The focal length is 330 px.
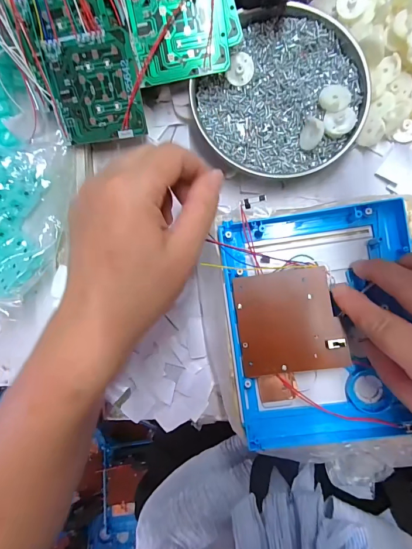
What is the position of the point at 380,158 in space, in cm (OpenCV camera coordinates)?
(14.4, -9.6, 27.2)

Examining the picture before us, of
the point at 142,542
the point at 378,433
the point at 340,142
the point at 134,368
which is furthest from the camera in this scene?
the point at 142,542

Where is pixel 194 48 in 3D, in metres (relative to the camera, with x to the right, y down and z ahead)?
(-0.009, -0.168, 0.245)

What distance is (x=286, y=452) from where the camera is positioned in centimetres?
24.3

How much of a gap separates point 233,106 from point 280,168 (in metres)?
0.07

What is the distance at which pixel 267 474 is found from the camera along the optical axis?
30.4 centimetres

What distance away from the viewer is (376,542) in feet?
0.71

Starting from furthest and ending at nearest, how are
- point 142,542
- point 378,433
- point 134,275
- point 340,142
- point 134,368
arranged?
point 142,542
point 134,368
point 340,142
point 378,433
point 134,275

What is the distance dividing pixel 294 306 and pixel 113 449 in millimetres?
577

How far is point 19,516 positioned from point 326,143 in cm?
33.9

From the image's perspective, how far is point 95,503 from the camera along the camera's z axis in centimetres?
63.0

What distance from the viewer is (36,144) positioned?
285 millimetres

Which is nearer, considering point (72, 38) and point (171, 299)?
point (171, 299)

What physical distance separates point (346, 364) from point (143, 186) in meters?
0.18

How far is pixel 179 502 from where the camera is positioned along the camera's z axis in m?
0.33

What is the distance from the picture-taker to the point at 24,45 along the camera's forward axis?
246mm

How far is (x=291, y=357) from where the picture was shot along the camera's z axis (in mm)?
237

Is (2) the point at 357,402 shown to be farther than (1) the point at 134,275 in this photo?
Yes

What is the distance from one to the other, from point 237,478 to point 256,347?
16.8cm

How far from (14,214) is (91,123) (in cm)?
10.2

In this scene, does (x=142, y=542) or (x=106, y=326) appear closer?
(x=106, y=326)

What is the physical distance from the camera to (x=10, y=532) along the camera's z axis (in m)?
0.21

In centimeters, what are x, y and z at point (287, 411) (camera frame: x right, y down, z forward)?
(5.9, 9.9, 23.9)
